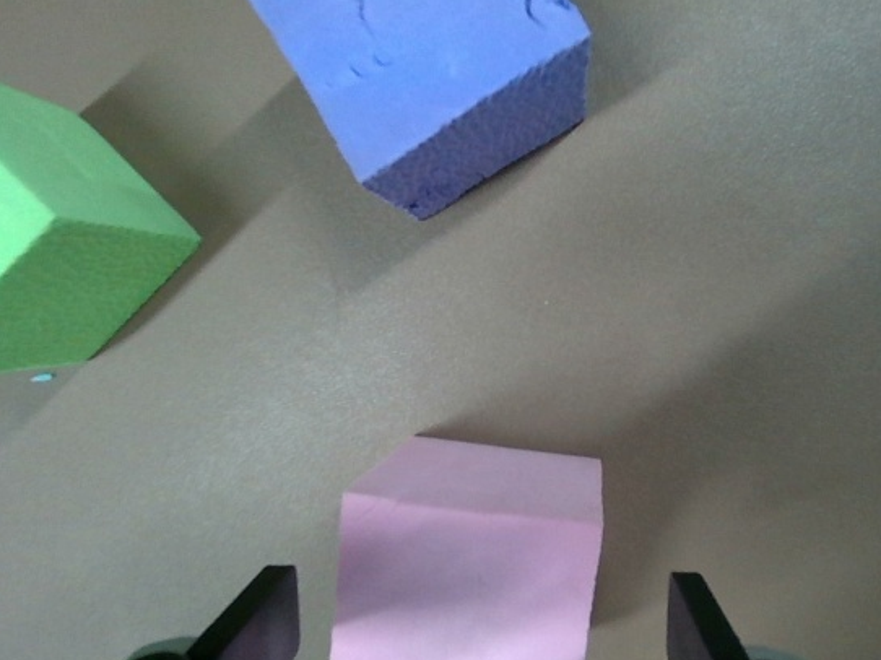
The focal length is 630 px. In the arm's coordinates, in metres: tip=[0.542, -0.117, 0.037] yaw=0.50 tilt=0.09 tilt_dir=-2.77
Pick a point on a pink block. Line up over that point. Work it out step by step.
Pink block: pixel (473, 540)
Going straight down, the gripper lands at: (484, 602)
Offset right in the image: about 0.001 m
Offset up in the image: about 0.022 m
Image right, in the arm's axes = (cos(yaw), sin(yaw)) = (cos(0.50), sin(0.50)) = (0.878, 0.479)
Image up, in the arm's axes = (-sin(yaw), cos(yaw)) = (-0.479, 0.878)
Move = offset right * image right + offset up * image up = 0.001 * (0.878, 0.479) + 0.022 * (-0.479, 0.878) = (-0.010, 0.020) m
Target = tip + move = (0.542, -0.117) + (-0.010, 0.020) = (0.532, -0.097) m
Distance to move = sqrt((-0.010)^2 + 0.020^2) = 0.022 m
Lined up to begin with (within 0.02 m)? 0.022 >= 0.02, so no
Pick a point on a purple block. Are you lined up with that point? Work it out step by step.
Purple block: pixel (444, 72)
Going straight down, the gripper lands at: (484, 602)
Offset right in the image: about -0.003 m
Offset up in the image: about 0.127 m
Image right, in the arm's axes = (cos(yaw), sin(yaw)) = (cos(0.50), sin(0.50)) = (0.878, 0.479)
Image up, in the arm's axes = (-sin(yaw), cos(yaw)) = (-0.479, 0.878)
Move = offset right * image right + offset up * image up = -0.003 * (0.878, 0.479) + 0.127 * (-0.479, 0.878) = (-0.063, 0.110) m
Target = tip + move = (0.542, -0.117) + (-0.063, 0.110) = (0.479, -0.007) m
Distance to move = sqrt((-0.063)^2 + 0.110^2) = 0.127 m
Lined up (within 0.02 m)? 0.127 >= 0.02, so no
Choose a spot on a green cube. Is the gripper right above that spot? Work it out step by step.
Green cube: pixel (90, 243)
Going straight down, the gripper lands at: (484, 602)
Offset right in the image: about -0.100 m
Offset up in the image: about 0.094 m
Image right, in the arm's axes = (cos(yaw), sin(yaw)) = (cos(0.50), sin(0.50)) = (0.878, 0.479)
Image up, in the arm's axes = (-sin(yaw), cos(yaw)) = (-0.479, 0.878)
Move = offset right * image right + offset up * image up = -0.100 * (0.878, 0.479) + 0.094 * (-0.479, 0.878) = (-0.133, 0.035) m
Target = tip + move = (0.542, -0.117) + (-0.133, 0.035) = (0.409, -0.082) m
Distance to move = sqrt((-0.133)^2 + 0.035^2) = 0.138 m
Lined up (within 0.02 m)? 0.138 >= 0.02, so no
